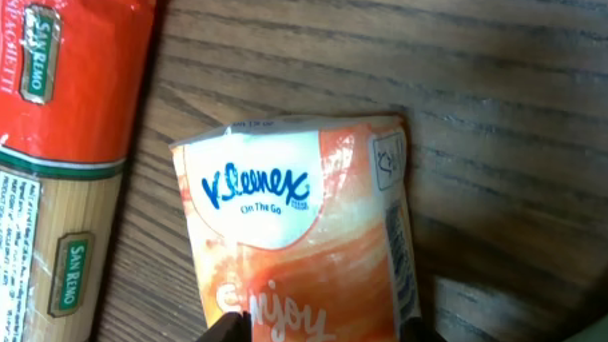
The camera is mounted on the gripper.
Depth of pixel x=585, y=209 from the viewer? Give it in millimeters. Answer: The scene depth at pixel x=585, y=209 is 93 mm.
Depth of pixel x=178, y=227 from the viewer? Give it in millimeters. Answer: The scene depth at pixel x=178, y=227 is 145 mm.
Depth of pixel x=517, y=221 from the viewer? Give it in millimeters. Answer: The scene depth at pixel x=517, y=221 is 99 mm.
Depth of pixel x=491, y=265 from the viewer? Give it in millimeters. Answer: The scene depth at pixel x=491, y=265 is 104 mm.
